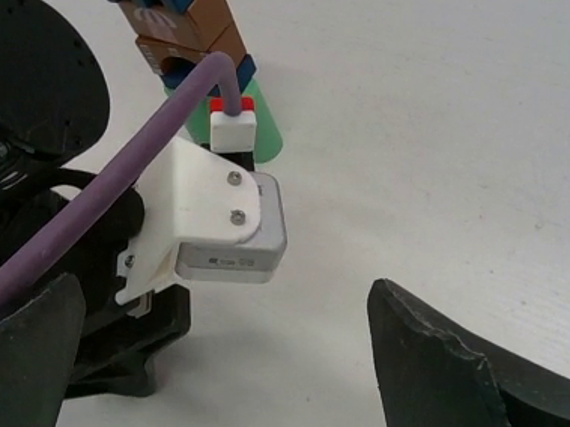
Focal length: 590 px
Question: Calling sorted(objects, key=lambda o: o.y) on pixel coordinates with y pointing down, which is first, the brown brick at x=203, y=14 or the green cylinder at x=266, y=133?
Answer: the brown brick

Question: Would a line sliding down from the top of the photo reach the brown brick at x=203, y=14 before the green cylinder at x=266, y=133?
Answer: yes

